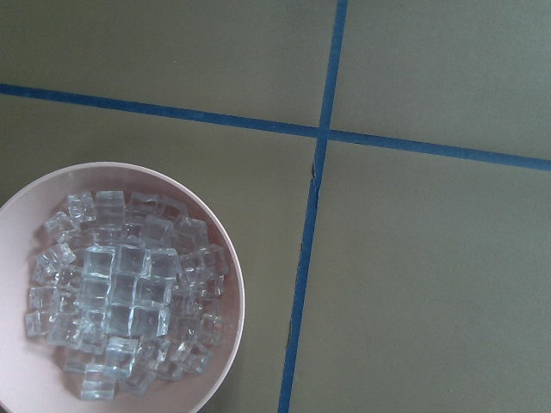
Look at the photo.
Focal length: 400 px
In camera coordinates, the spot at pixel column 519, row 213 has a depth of 38.0 cm.
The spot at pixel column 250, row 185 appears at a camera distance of 38.3 cm.
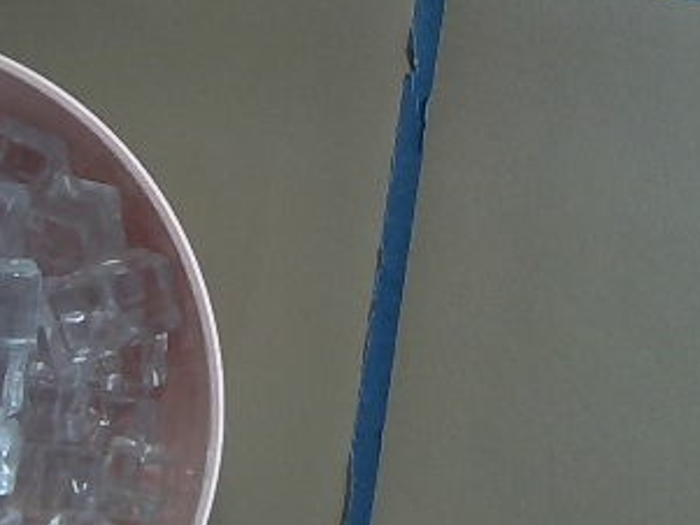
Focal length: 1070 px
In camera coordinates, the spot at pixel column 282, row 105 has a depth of 37.5 cm.
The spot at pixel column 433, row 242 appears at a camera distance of 37.9 cm.
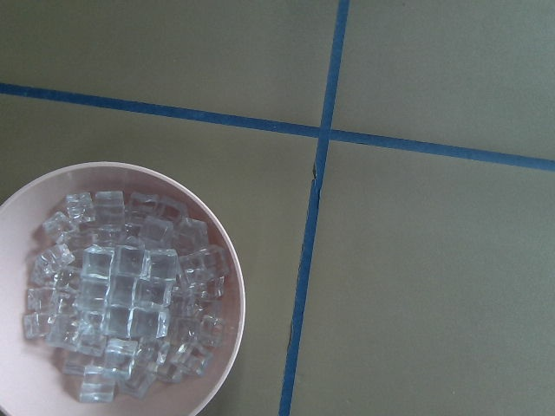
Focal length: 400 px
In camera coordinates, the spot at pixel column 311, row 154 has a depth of 38.3 cm.
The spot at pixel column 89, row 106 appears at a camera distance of 38.7 cm.
